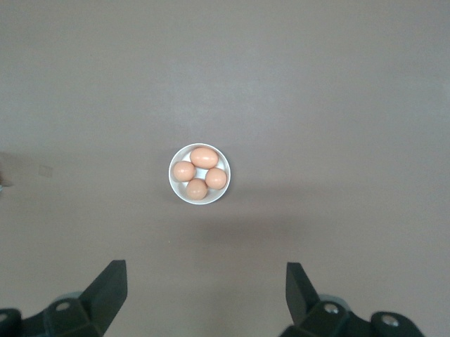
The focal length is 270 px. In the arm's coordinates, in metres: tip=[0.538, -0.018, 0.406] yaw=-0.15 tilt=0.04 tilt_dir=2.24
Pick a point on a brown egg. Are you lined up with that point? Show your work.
Brown egg: at (216, 177)
Where the gripper would land: (224, 183)
Offset right in the image: about -0.015 m
Offset up in the image: about 0.013 m
Image right, in the arm's axes = (cos(yaw), sin(yaw)) = (cos(-0.15), sin(-0.15)) = (0.989, -0.149)
Image up, in the arm's axes = (-sin(yaw), cos(yaw)) = (0.149, 0.989)
Move = offset right * image right + offset up * image up = -0.015 * (0.989, -0.149) + 0.013 * (0.149, 0.989) = (-0.013, 0.015) m
Goal = tip + move = (0.538, -0.018) + (-0.013, 0.015) = (0.525, -0.003) m
Length of the move = sqrt((-0.013)^2 + 0.015^2) = 0.01985 m
Lined up (within 0.02 m)? 0.01985 < 0.02, so yes
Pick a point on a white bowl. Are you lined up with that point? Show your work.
White bowl: at (178, 187)
Where the gripper would land: (224, 183)
Offset right in the image: about -0.090 m
Offset up in the image: about -0.009 m
Image right, in the arm's axes = (cos(yaw), sin(yaw)) = (cos(-0.15), sin(-0.15)) = (0.989, -0.149)
Image up, in the arm's axes = (-sin(yaw), cos(yaw)) = (0.149, 0.989)
Move = offset right * image right + offset up * image up = -0.090 * (0.989, -0.149) + (-0.009) * (0.149, 0.989) = (-0.090, 0.005) m
Goal = tip + move = (0.538, -0.018) + (-0.090, 0.005) = (0.448, -0.013) m
Length of the move = sqrt((-0.090)^2 + 0.005^2) = 0.090 m
Lined up (within 0.02 m)? 0.090 >= 0.02, so no
